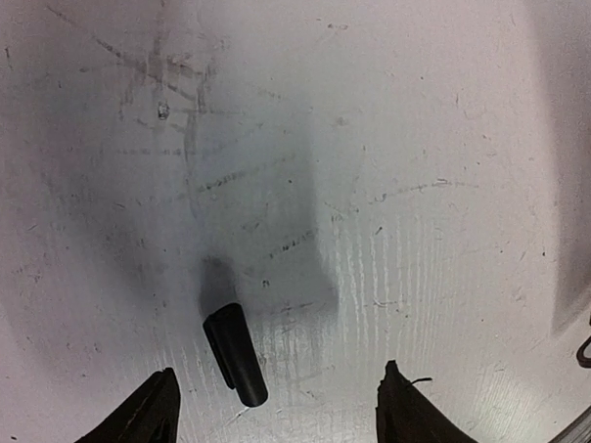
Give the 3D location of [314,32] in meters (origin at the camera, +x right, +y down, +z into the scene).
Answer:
(0.007, -0.063, 0.099)

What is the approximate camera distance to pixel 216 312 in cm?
10.9

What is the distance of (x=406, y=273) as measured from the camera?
12.8cm

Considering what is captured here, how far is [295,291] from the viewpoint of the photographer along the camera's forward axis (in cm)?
11.7

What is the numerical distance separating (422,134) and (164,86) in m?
0.09

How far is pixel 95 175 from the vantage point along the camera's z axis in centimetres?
9.1

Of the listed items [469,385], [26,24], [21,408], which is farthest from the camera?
[469,385]

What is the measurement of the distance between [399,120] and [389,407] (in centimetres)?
9.4

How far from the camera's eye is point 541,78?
5.11 inches

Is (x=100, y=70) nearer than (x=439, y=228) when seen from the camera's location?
Yes

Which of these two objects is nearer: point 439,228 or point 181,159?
point 181,159

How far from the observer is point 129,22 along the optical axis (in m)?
0.08

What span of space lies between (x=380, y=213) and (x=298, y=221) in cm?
3.1

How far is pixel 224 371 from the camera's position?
0.11 metres

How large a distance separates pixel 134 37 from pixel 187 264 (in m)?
0.08

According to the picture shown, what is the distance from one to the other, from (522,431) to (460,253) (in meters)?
0.23

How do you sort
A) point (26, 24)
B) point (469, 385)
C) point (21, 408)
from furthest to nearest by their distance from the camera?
point (469, 385)
point (21, 408)
point (26, 24)

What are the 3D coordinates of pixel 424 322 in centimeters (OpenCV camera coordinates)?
(5.8, 4.5, 13.7)

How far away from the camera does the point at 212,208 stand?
10.3 cm

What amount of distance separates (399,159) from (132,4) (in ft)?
0.35

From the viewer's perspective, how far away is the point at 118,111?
89 millimetres

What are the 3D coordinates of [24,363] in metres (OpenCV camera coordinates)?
(-0.108, 0.058, 0.095)

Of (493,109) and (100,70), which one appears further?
(493,109)
